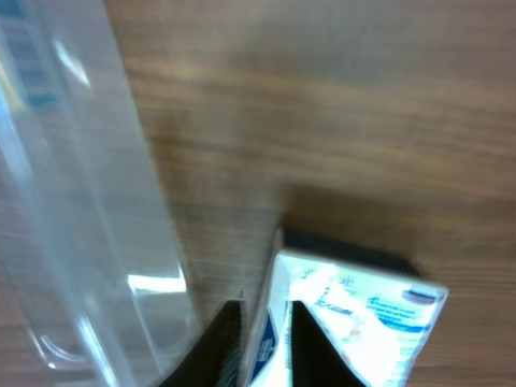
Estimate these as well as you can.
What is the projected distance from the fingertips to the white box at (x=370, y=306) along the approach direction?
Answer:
~0.057 metres
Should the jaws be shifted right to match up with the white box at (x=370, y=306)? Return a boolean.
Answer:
true
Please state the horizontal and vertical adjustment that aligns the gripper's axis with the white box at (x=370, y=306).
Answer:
right by 0.053 metres, then down by 0.047 metres
